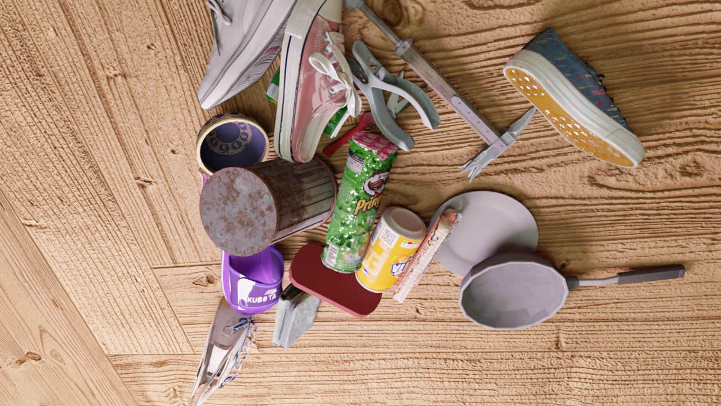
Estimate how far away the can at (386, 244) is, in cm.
87.3
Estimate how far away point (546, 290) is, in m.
0.838
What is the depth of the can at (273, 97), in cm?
76.2
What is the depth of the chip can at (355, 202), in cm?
80.7
